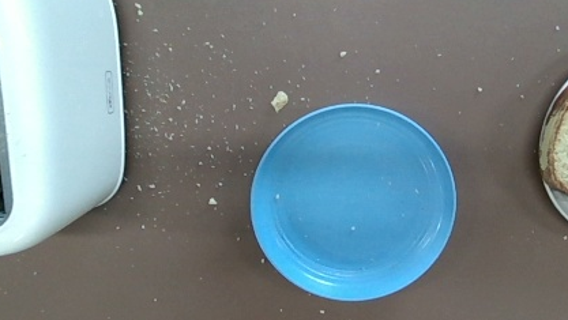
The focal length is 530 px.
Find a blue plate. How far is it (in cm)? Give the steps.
Location: (354, 189)
Opposite edges: (251, 202), (455, 202)
Span in the image = 455 - 251 = 204 px
True span: about 19.7 cm
Distance from the camera = focal length * true span / span in the image = 530 * 19.7 / 204 = 51.2 cm
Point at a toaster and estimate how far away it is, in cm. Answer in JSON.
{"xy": [10, 22], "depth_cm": 33.6}
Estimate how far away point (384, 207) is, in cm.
52.8
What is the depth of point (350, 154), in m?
0.515
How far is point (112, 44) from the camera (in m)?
0.470
